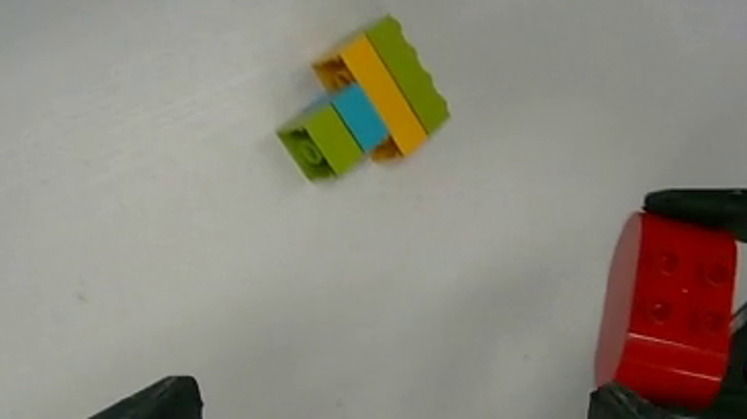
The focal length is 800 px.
The remaining forward travel before the fingers are even with the orange-yellow brick at x=355, y=62 is 26.4 centimetres.
The left-right offset of the orange-yellow brick at x=355, y=62 with respect to the end effector is 2.7 centimetres to the left.
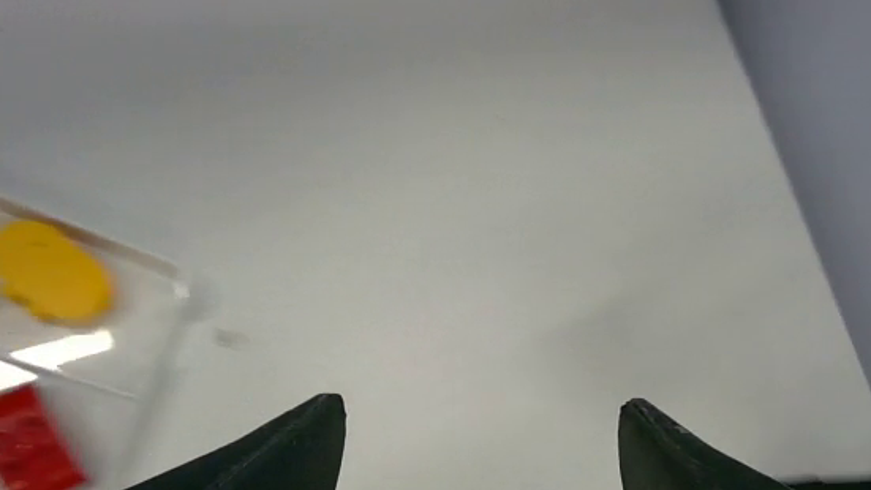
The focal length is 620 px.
The remaining forward travel before the fingers are even with the red lego at x=40, y=470 is 6.5 centimetres.
The left-right offset of the shallow white plastic tray at x=97, y=375 with respect to the end effector is 23.4 centimetres to the left.
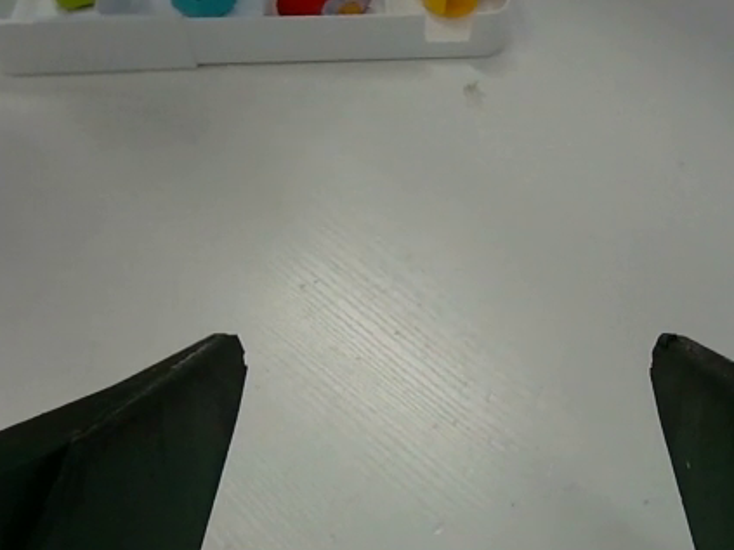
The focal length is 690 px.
The remaining forward travel before the fingers are even with the shallow white plastic tray at x=131, y=30 is 29.5 centimetres.
The left-right offset of the shallow white plastic tray at x=131, y=30 with respect to the end effector is 19.5 centimetres to the left.
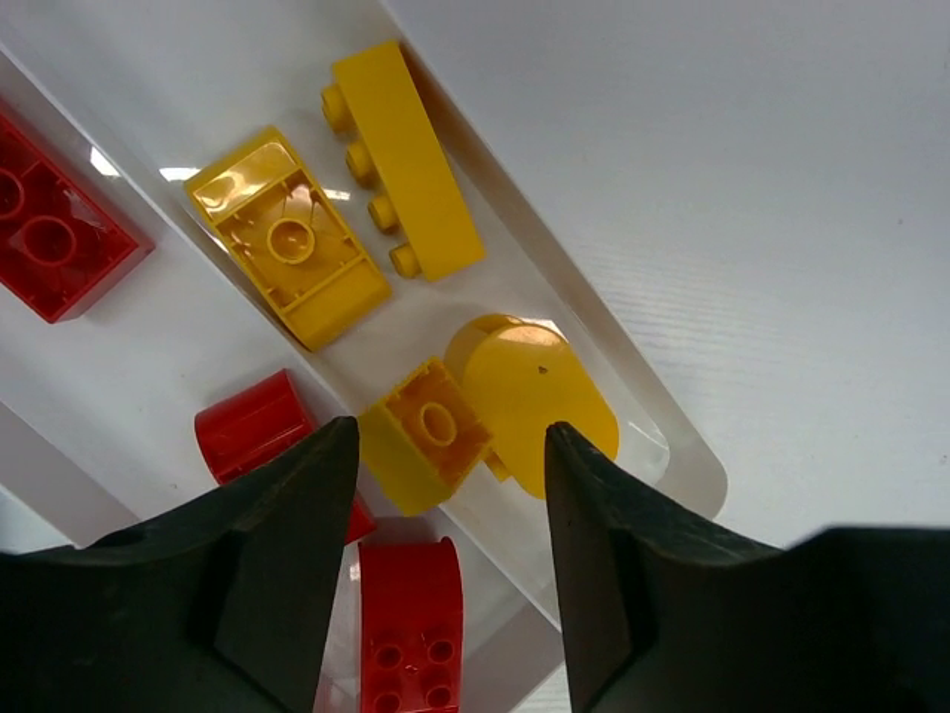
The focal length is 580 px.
The remaining forward travel before the fingers are even with the shallow white plastic tray at x=169, y=85 is 8.7 centimetres.
The left-right offset of the red lego at x=410, y=583 with respect to the end effector is 1.2 centimetres to the left.
